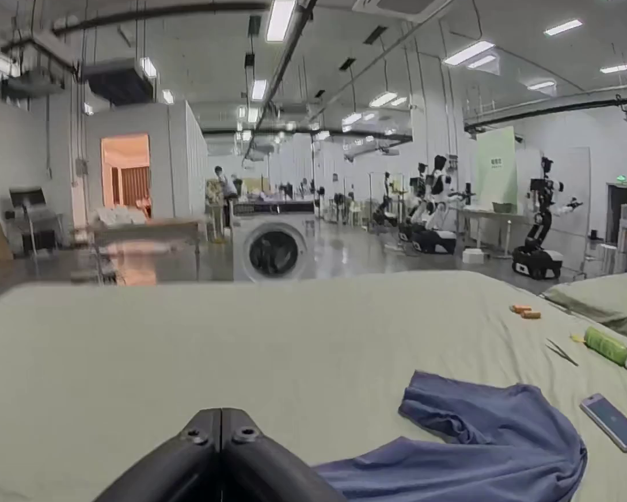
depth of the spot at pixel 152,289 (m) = 1.03
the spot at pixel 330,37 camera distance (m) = 7.88
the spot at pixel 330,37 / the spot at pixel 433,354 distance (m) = 9.41
